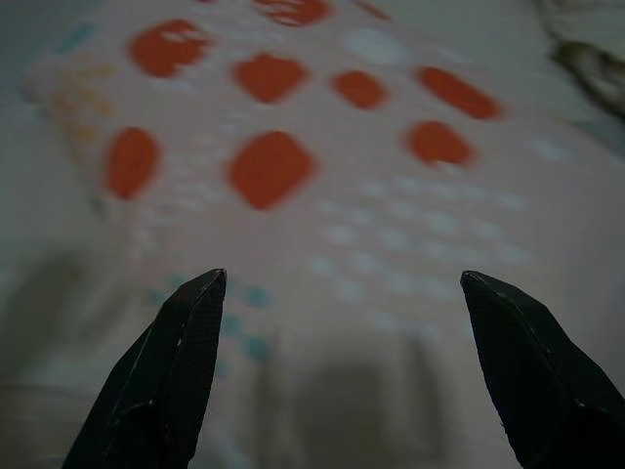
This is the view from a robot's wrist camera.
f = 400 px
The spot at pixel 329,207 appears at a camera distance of 264 millimeters.
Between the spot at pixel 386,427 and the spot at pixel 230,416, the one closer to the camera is the spot at pixel 386,427.
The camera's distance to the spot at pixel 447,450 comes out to 200 millimeters.
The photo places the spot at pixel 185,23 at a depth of 360 millimeters.
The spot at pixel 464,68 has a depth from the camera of 351 millimeters.
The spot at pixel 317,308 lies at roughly 235 millimeters from the camera.
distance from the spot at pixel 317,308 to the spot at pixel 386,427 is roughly 72 millimeters
